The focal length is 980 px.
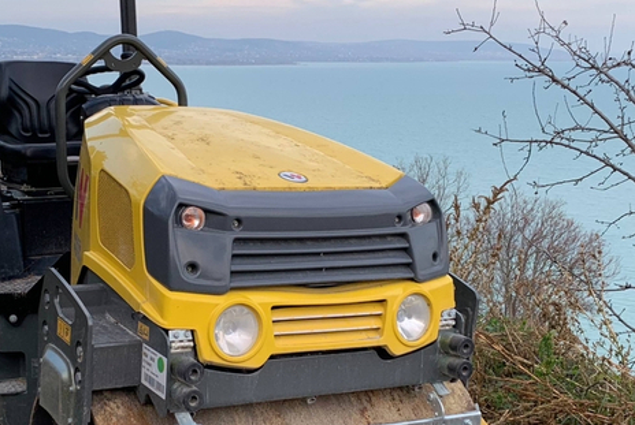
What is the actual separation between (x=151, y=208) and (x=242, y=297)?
39 centimetres

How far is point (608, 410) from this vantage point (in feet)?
16.5

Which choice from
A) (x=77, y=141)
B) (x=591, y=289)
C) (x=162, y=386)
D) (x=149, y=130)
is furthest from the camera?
(x=591, y=289)

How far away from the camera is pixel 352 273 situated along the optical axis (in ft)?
10.1

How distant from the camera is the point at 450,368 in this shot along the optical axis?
129 inches

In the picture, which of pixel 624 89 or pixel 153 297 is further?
pixel 624 89

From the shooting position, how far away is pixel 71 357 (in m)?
2.99

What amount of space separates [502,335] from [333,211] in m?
2.91

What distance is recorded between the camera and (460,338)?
3.25m

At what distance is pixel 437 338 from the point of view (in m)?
3.26

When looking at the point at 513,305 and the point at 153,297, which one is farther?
the point at 513,305

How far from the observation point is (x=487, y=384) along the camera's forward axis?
5.53 meters

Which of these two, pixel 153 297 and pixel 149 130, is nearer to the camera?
pixel 153 297

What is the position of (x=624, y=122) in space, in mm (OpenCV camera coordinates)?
(1773, -526, 5973)

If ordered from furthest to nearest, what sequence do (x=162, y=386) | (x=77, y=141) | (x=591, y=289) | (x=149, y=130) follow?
(x=591, y=289) > (x=77, y=141) > (x=149, y=130) > (x=162, y=386)

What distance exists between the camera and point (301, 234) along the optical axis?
3003mm

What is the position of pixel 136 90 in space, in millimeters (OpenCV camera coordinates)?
(-799, -538, 4261)

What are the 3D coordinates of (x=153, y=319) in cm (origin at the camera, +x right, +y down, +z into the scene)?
(-48, 31, 284)

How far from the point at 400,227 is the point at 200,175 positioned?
26.1 inches

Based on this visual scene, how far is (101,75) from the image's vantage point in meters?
4.33

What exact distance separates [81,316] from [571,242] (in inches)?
293

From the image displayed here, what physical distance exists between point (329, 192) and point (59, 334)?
1.00m

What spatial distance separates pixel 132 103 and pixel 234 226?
1.37m
